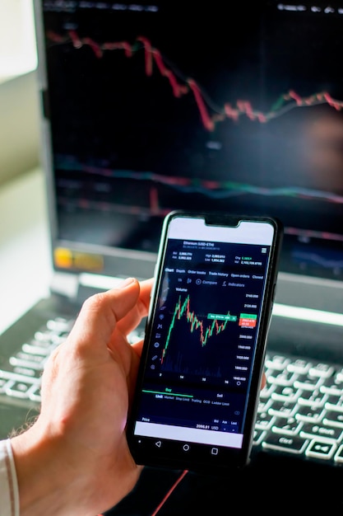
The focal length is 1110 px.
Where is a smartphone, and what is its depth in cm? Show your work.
Pixel: (206, 342)
Opposite edges: (183, 468), (228, 216)
Size in pixels = √((228 − 183)² + (468 − 216)²) = 256 px
True size ≈ 15.2 cm
Distance from the camera = focal length × true size ÷ size in pixels = 1110 × 15.2 ÷ 256 = 65.9 cm
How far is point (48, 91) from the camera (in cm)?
80.4
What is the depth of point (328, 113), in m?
0.731
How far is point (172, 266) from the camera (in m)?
0.680
